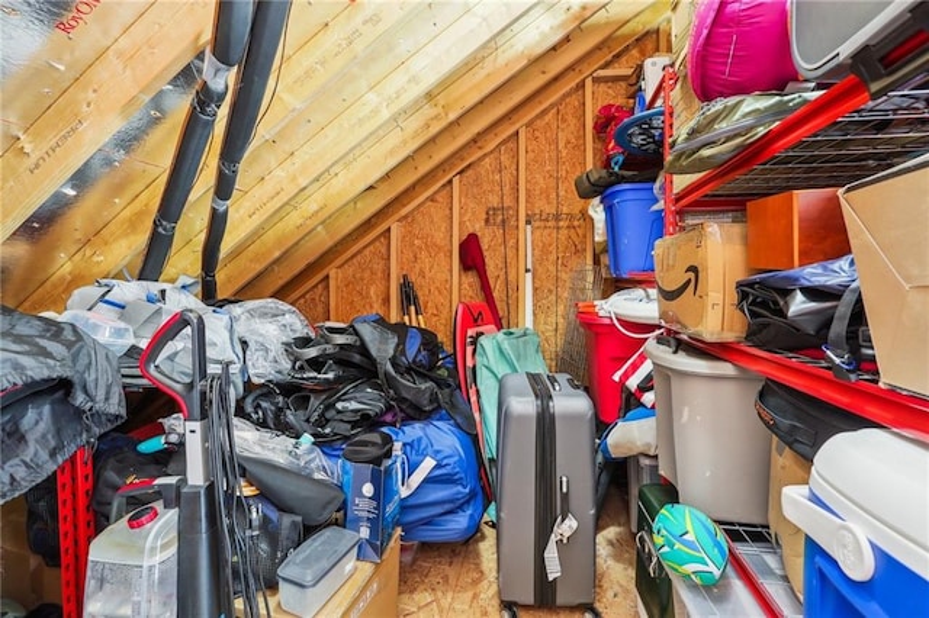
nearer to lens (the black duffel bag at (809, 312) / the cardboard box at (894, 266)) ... the cardboard box
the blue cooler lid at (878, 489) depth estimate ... 74 centimetres
